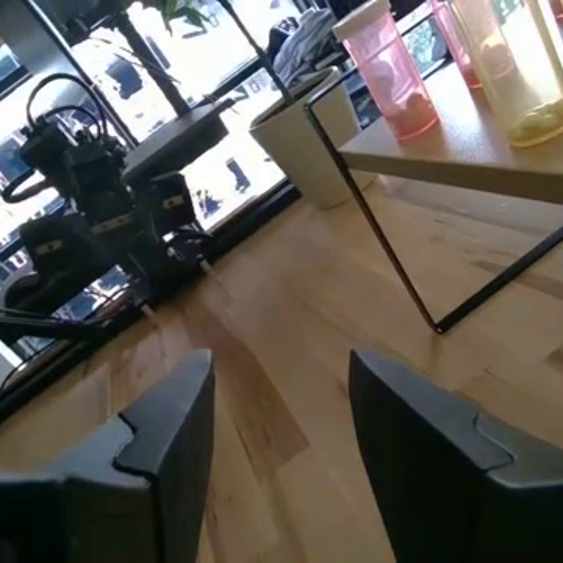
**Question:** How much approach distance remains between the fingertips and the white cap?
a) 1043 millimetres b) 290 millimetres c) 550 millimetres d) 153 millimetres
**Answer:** d

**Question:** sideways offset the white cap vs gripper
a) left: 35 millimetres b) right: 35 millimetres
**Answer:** b

